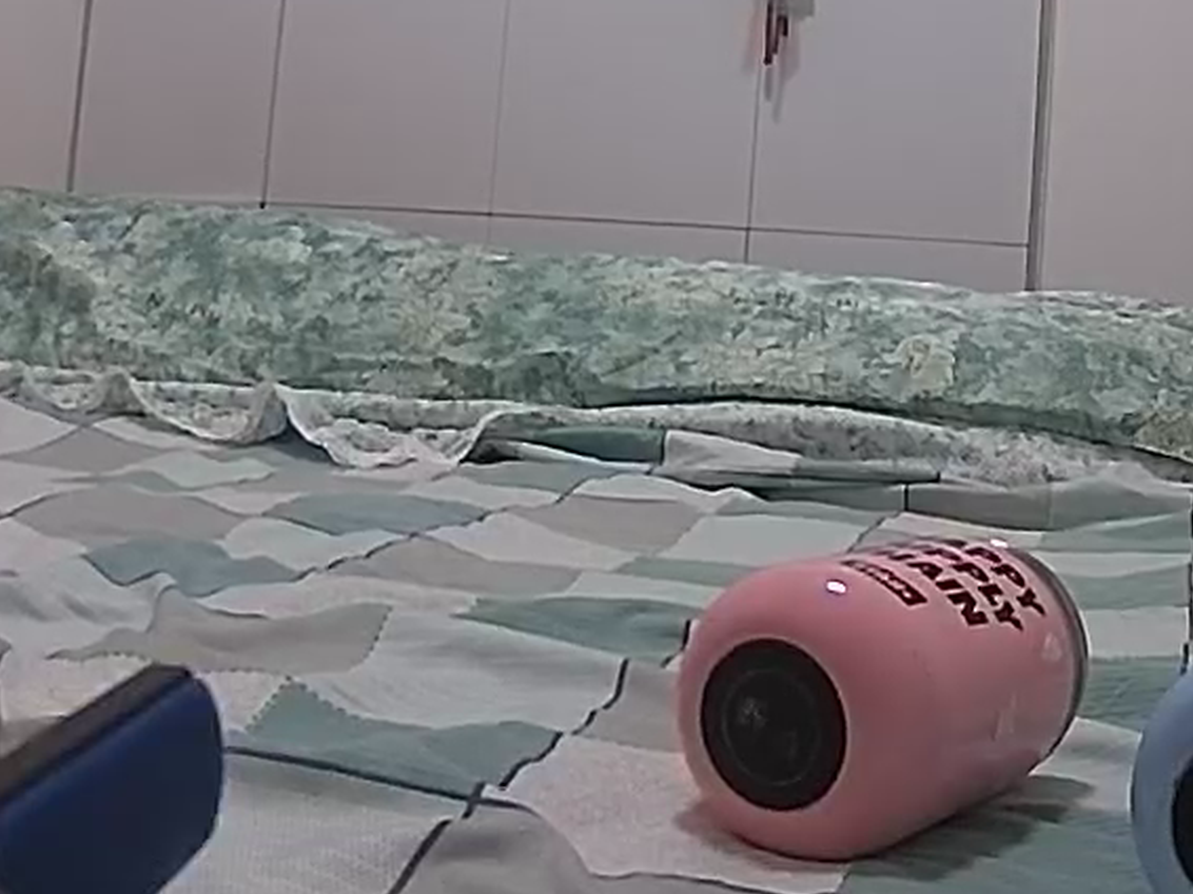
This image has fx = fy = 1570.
**The pink cup would fall on which page of a book spread, right or left, if the image is printed as-is?**
right

**Suppose a sheet of paper hides the photo's left half. Would most of the pink cup be hidden?**
no

